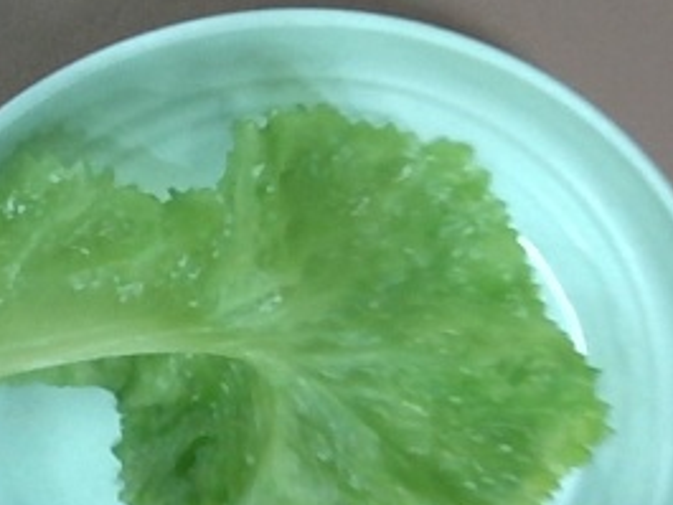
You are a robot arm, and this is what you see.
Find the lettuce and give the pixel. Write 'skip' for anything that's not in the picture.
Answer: 316,379
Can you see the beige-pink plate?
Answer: no
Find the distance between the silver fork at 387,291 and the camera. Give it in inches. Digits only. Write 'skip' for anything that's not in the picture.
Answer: skip
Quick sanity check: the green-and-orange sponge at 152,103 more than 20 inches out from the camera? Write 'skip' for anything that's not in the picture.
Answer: skip
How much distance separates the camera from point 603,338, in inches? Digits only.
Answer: 9.1
